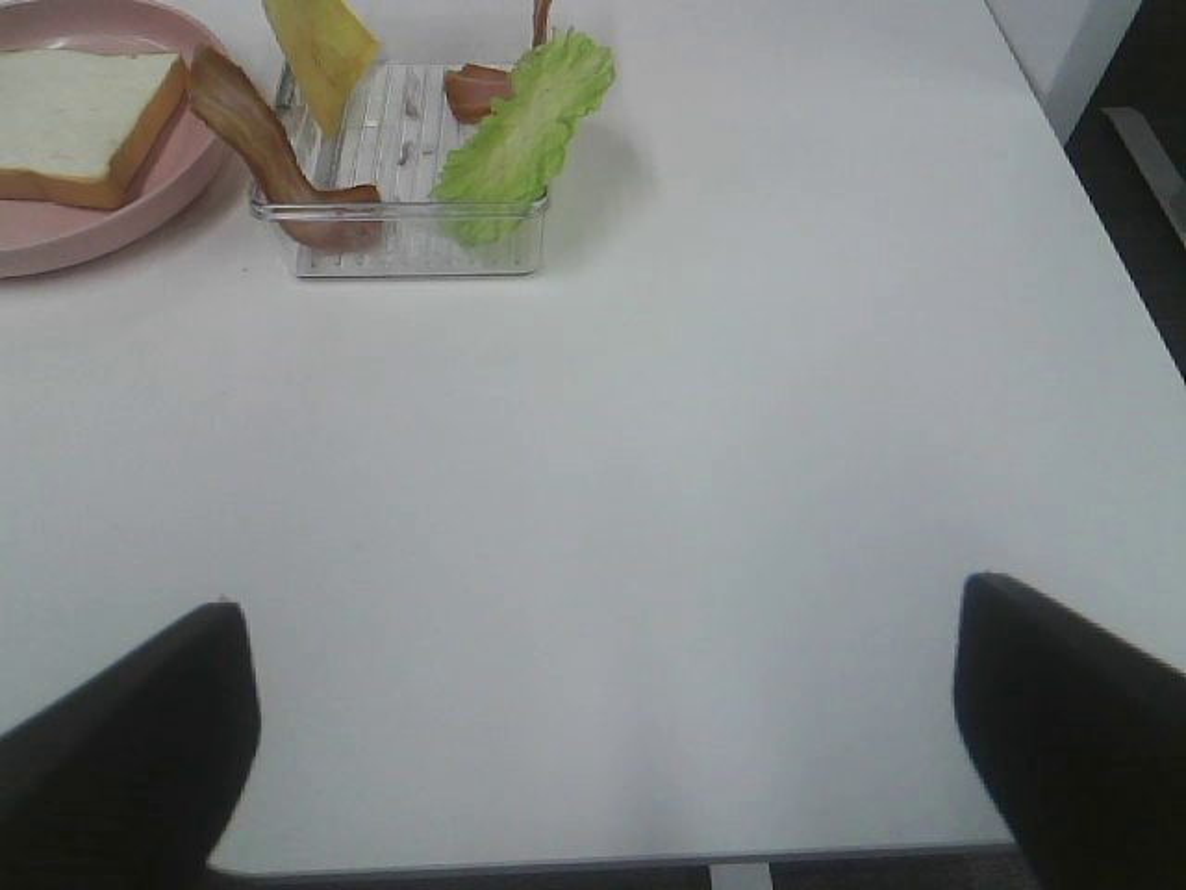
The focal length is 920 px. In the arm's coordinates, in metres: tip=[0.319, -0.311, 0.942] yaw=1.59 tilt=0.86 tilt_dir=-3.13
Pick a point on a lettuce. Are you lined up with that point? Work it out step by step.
Lettuce: at (562, 78)
Where the gripper would land, going straight down: (566, 815)
Gap right in the image: about -0.005 m
Gap up in the image: about 0.312 m
Image right, in the arm's axes = (cos(yaw), sin(yaw)) = (cos(1.59), sin(1.59)) = (-0.019, 1.000)
Image up, in the arm's axes = (-sin(yaw), cos(yaw)) = (-1.000, -0.019)
Move = gap right * image right + gap up * image up = -0.005 * (-0.019, 1.000) + 0.312 * (-1.000, -0.019) = (-0.312, -0.011) m
New position = tip + move = (0.319, -0.311) + (-0.312, -0.011) = (0.007, -0.322) m
Distance to move = sqrt((-0.312)^2 + (-0.011)^2) = 0.312 m
Lined up (within 0.02 m)? 0.312 >= 0.02, so no
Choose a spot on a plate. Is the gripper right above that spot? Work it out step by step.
Plate: at (47, 236)
Where the gripper would land, going straight down: (566, 815)
Gap right in the image: about -0.252 m
Gap up in the image: about 0.261 m
Image right, in the arm's axes = (cos(yaw), sin(yaw)) = (cos(1.59), sin(1.59)) = (-0.019, 1.000)
Image up, in the arm's axes = (-sin(yaw), cos(yaw)) = (-1.000, -0.019)
Move = gap right * image right + gap up * image up = -0.252 * (-0.019, 1.000) + 0.261 * (-1.000, -0.019) = (-0.256, -0.257) m
New position = tip + move = (0.319, -0.311) + (-0.256, -0.257) = (0.063, -0.568) m
Distance to move = sqrt((-0.256)^2 + (-0.257)^2) = 0.363 m
Lined up (within 0.02 m)? 0.363 >= 0.02, so no
